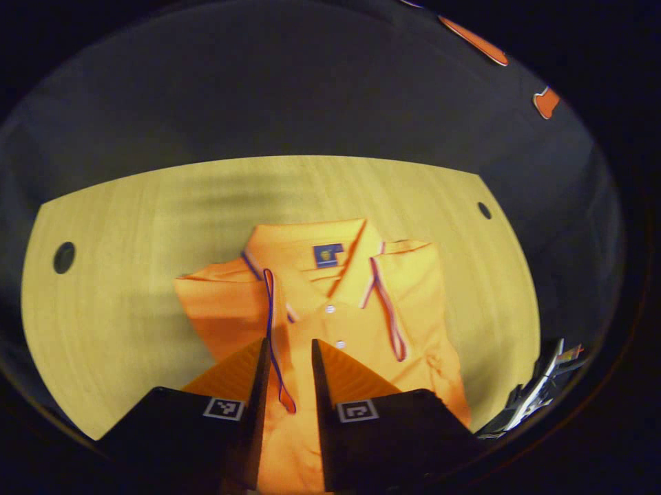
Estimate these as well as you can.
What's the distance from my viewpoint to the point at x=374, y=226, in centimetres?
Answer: It's 29.2 cm away.
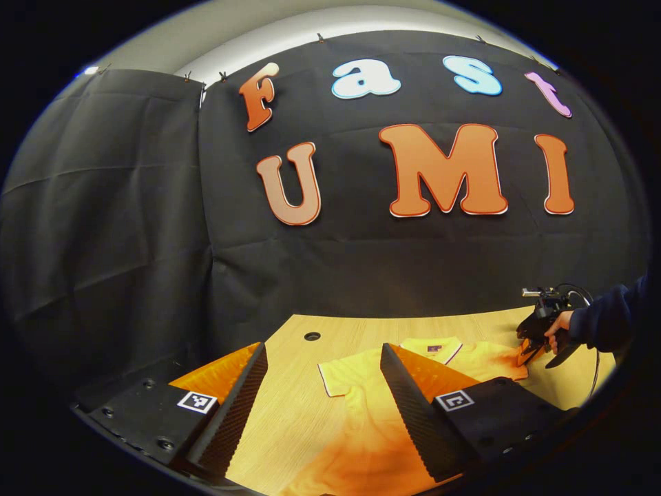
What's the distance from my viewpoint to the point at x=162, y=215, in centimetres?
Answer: It's 62.7 cm away.
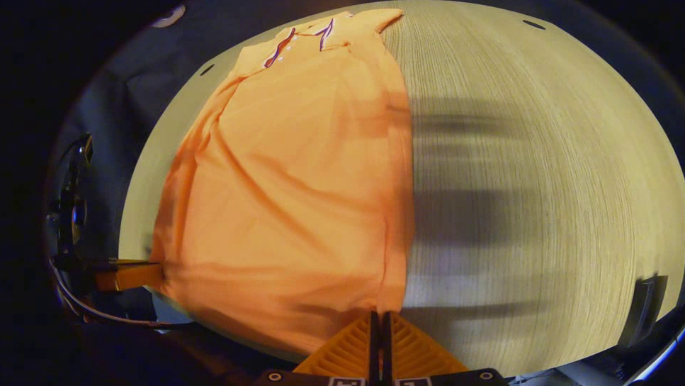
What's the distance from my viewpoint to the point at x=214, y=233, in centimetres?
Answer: It's 18.9 cm away.
